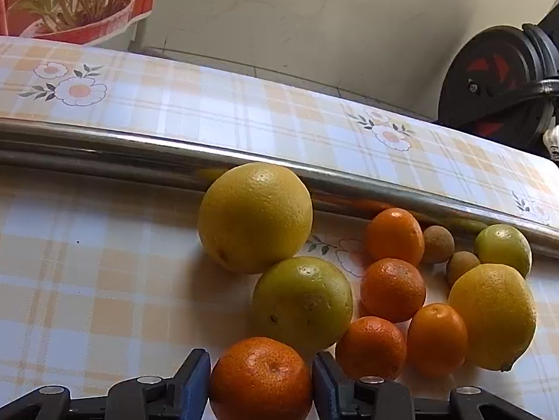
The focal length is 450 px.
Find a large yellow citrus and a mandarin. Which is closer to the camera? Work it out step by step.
Large yellow citrus: at (255, 216), depth ≈ 20.5 cm
Mandarin: at (261, 388), depth ≈ 12.5 cm
Comparison: 12.5 < 20.5
Answer: mandarin
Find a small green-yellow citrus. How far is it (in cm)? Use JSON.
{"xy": [502, 248], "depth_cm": 27.2}
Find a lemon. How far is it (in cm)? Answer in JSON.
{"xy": [492, 316], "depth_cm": 22.4}
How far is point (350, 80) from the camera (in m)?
1.408
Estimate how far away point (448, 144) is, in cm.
42.3
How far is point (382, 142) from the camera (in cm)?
37.6
